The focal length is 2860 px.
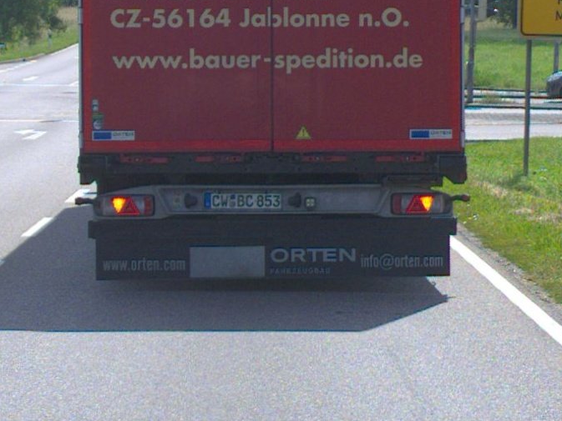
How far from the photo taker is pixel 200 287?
19195 mm

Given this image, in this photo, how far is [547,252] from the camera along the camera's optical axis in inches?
900

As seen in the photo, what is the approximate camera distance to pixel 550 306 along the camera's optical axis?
1810 centimetres

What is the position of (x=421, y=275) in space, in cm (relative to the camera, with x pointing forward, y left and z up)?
(1867, -91, -42)

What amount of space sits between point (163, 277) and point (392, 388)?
5.44 m

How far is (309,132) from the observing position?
60.8 ft

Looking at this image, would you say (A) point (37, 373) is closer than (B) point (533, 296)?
Yes

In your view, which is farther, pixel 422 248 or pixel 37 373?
pixel 422 248

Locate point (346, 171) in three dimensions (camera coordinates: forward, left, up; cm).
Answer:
(1861, -43, 25)

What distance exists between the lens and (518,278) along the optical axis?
66.2 ft

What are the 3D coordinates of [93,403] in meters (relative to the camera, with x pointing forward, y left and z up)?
(12.90, 0.84, -0.86)

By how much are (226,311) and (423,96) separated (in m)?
1.99

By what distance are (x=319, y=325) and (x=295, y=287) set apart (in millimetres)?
2614

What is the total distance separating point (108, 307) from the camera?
1797 centimetres

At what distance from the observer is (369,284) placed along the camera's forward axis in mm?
19682

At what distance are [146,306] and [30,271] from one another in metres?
2.88

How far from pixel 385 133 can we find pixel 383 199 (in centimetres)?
45

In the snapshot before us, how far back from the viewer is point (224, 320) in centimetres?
1704

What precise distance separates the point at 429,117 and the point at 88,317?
279 centimetres

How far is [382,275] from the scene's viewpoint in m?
18.7
